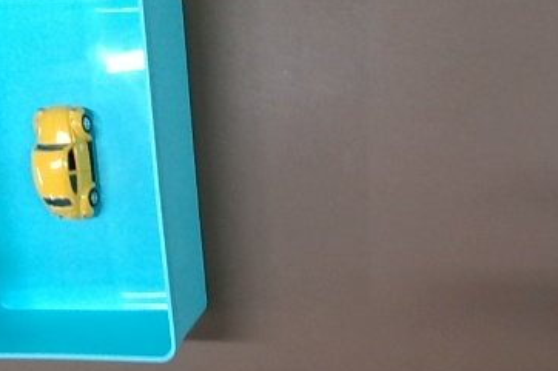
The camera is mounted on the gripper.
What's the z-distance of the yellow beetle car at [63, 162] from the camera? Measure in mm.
Approximately 538 millimeters.
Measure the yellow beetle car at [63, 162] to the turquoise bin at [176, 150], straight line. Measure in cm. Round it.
Best guess: 12 centimeters.
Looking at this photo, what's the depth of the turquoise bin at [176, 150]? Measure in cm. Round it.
Around 51 centimeters.
